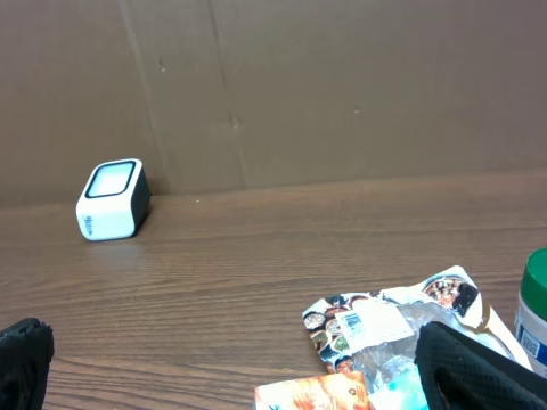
Estimate the real-world distance between the spot at (173, 99) and the spot at (17, 80). [metres] Digits only.
0.308

Can you measure the spot at (117, 270) to the spot at (108, 88) (metres)? Digits only.
0.335

Camera distance of the spot at (509, 325) (metres)? Digits only.
0.320

Give me the range from the camera to the spot at (421, 232). [metres] Digits only.
0.463

Camera distance of the spot at (173, 99) (metres)? Digits only.
0.612

The spot at (117, 270): more than 0.87 metres from the lens or not?
nope

Estimate how far from the lens the spot at (460, 358) is. [metres] Digits only.
0.082

The spot at (17, 80) — depth (metres)? Digits only.
0.637

